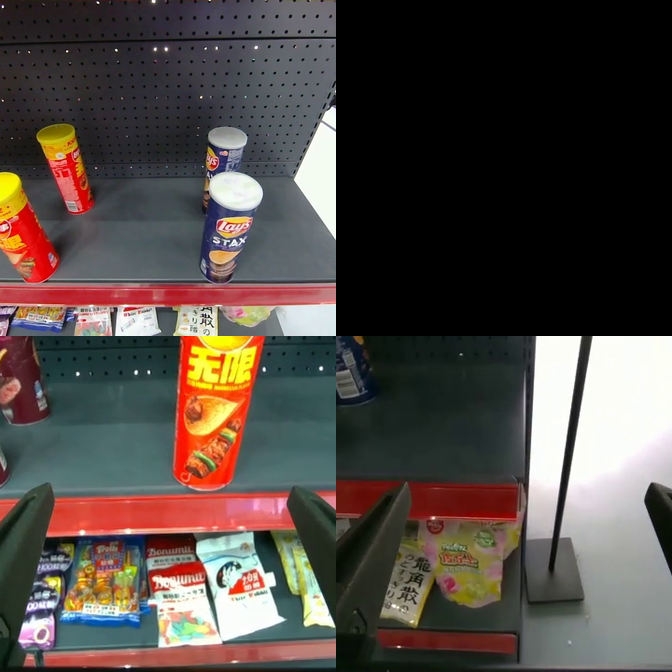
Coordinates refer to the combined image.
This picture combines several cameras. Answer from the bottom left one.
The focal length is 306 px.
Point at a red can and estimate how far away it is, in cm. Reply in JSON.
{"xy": [218, 411], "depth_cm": 24.8}
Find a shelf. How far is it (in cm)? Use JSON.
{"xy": [104, 453], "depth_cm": 35.5}
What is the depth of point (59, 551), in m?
0.722
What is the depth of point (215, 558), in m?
0.674
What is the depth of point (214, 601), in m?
0.637
